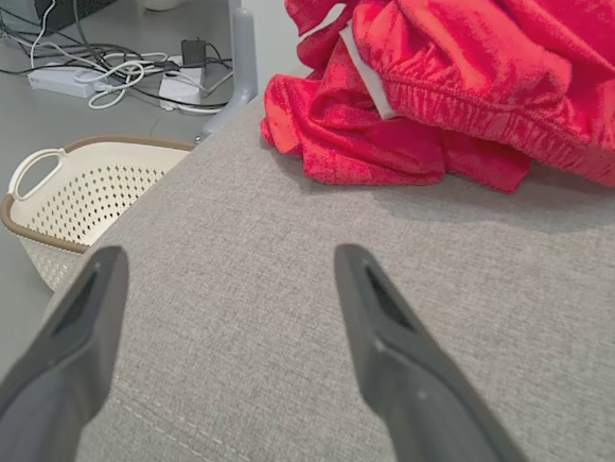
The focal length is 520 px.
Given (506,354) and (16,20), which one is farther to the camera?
(16,20)

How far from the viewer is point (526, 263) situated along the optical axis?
23.3cm

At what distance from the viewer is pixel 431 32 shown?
223 mm

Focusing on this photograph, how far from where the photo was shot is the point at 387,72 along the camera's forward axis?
0.766ft

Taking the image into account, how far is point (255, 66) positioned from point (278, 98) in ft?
2.193

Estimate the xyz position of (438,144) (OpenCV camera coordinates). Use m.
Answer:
(0.064, -0.043, 0.265)

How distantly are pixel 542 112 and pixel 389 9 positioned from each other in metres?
0.084

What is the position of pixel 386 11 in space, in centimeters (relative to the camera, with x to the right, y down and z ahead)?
(3.7, -10.2, 24.4)

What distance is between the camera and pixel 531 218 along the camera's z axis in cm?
25.4

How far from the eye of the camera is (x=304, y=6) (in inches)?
11.28

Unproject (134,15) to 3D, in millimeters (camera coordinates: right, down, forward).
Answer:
(-501, -628, 1446)

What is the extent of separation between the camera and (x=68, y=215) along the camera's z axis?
71.2 cm

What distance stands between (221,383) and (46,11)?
137.9 cm

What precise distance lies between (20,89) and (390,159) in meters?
1.119

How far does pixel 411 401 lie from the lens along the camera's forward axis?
73 mm

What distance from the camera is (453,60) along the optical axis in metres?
0.218

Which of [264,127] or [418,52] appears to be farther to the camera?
[264,127]

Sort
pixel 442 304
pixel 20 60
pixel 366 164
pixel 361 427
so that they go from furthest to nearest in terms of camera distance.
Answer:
pixel 20 60 > pixel 366 164 > pixel 442 304 > pixel 361 427

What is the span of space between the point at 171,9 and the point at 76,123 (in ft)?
2.084

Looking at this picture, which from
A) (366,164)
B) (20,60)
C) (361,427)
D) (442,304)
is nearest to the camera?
(361,427)

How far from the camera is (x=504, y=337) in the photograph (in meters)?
0.208

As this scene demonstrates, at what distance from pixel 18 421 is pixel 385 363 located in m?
0.052

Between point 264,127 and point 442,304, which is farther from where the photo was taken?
point 264,127
